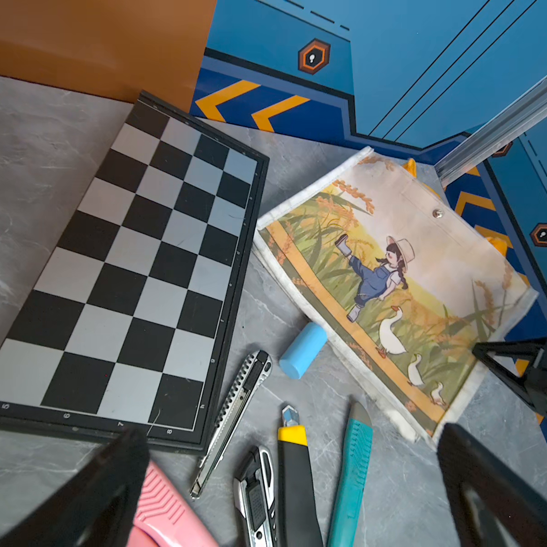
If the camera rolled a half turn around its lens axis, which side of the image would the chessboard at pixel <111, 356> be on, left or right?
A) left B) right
B
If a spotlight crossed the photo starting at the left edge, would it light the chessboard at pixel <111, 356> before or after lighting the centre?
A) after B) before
B
